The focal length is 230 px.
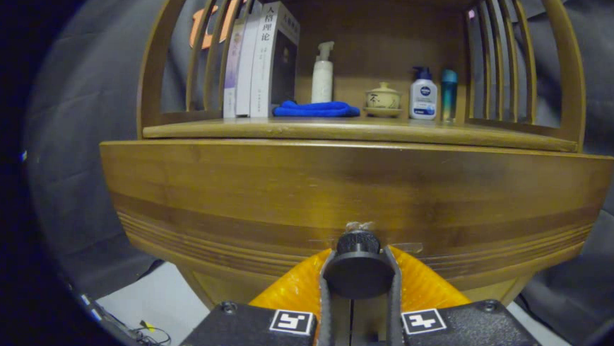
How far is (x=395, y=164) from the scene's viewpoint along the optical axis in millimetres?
139

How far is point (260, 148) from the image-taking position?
6.10 inches

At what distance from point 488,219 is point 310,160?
15.3 cm

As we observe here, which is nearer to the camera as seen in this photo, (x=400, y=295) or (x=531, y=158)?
(x=400, y=295)

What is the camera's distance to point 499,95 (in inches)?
11.51

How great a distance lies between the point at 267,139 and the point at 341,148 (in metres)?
0.053

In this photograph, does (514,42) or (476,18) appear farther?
(476,18)

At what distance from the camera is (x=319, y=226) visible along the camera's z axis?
0.164m

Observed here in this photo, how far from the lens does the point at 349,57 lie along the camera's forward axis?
45.1 centimetres

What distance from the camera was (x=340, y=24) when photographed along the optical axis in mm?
427

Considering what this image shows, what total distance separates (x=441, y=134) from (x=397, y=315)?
0.130 m

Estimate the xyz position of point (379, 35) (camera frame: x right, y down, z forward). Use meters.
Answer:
(0.146, -0.367, 0.418)

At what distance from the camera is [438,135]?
0.133 meters

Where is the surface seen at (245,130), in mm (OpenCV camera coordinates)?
(-46, -34, 159)

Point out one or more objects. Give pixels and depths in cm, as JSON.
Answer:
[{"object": "white-and-blue bottle", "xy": [423, 94], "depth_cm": 40.0}, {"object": "small lidded pot", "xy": [383, 98], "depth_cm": 39.2}, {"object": "folded blue cloth", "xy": [316, 109], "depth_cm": 34.7}, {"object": "countertop", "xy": [357, 131], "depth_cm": 14.4}, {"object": "white pump bottle", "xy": [321, 74], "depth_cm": 42.9}, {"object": "round dark knob", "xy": [357, 267], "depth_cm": 10.4}]

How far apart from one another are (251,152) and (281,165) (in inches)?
0.95

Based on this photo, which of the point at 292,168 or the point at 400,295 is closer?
the point at 400,295

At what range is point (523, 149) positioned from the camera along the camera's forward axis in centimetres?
11.6
